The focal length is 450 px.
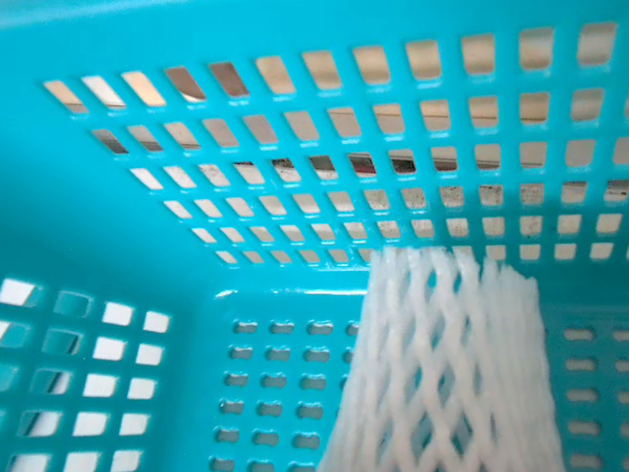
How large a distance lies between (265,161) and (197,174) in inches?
0.87

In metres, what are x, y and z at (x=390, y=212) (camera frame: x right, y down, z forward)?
(0.022, -0.006, 0.127)

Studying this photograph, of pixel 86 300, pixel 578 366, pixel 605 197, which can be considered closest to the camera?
pixel 605 197

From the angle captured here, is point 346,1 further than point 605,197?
No

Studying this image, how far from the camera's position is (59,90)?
0.12 m

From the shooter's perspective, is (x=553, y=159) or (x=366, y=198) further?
(x=366, y=198)

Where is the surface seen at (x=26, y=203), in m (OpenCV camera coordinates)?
(-0.074, -0.007, 0.143)

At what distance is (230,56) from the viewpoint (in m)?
0.10

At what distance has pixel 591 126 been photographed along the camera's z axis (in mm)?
88

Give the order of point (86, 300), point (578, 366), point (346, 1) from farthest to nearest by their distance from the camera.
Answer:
point (86, 300)
point (578, 366)
point (346, 1)

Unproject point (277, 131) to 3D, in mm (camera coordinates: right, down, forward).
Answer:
(-7, -23, 112)

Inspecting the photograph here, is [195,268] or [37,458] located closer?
[37,458]

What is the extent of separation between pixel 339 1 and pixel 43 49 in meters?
0.06

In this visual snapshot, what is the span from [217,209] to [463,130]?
8.0 cm

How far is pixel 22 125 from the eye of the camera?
0.419 feet

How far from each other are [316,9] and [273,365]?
11.9cm

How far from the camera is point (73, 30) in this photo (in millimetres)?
104

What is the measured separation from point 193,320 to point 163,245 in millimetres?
32

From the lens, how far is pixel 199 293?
0.18m

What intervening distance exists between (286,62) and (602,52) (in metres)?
0.06

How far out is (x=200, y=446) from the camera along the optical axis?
171mm

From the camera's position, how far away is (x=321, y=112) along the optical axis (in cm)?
10.4

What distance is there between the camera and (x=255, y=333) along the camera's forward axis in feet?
0.58
